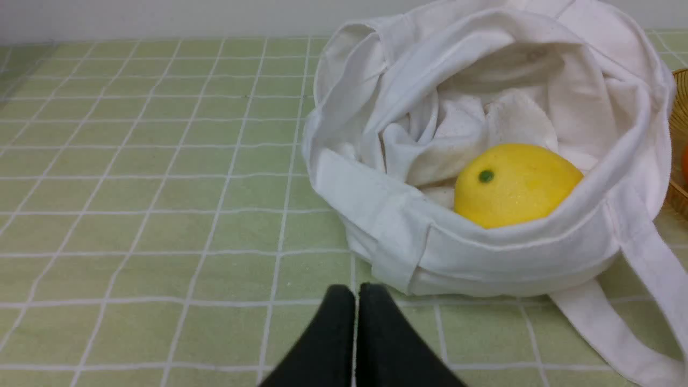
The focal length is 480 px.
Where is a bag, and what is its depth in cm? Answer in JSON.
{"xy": [483, 258], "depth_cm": 22.3}
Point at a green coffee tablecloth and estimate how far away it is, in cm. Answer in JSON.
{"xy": [160, 215], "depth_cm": 33.9}
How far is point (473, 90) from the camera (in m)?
0.309
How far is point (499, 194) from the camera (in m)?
0.226
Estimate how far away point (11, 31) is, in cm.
55.2
